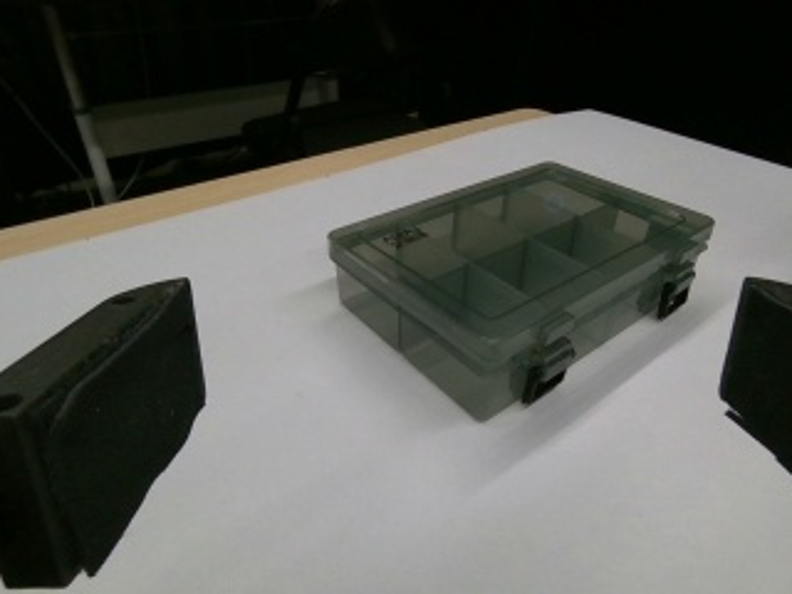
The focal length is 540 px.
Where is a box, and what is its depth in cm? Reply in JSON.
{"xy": [530, 300], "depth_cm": 25.2}
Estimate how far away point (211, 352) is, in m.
0.29
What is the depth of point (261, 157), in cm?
122.5
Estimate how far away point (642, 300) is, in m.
0.31
